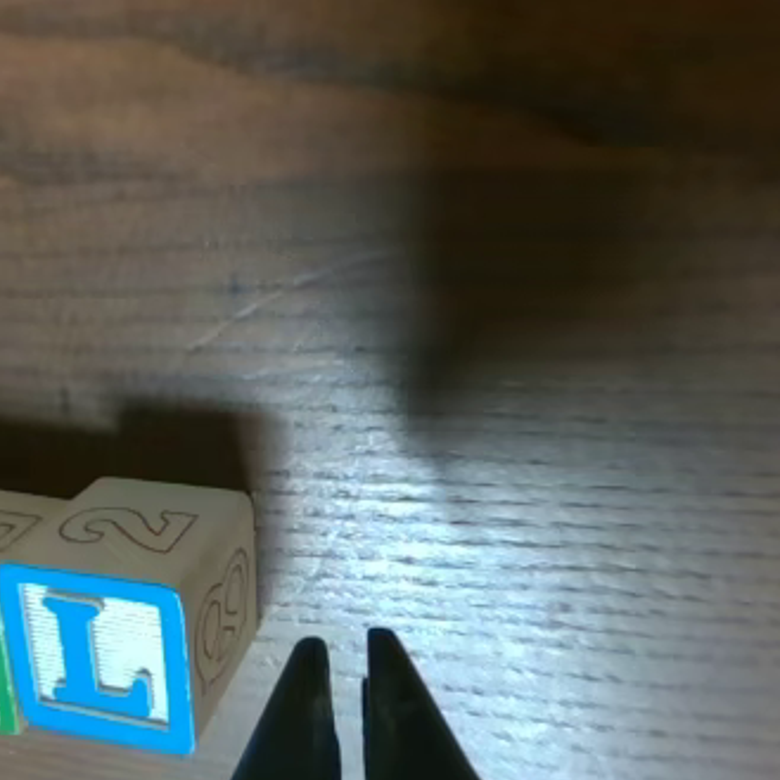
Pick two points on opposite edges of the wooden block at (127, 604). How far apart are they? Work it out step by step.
True size ≈ 4.1 cm
Edges: (112, 741), (141, 482)
Apparent size = √((141 - 112)² + (741 - 482)²) = 261 px
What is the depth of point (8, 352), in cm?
13.4
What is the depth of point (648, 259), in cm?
10.4
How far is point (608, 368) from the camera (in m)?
0.11
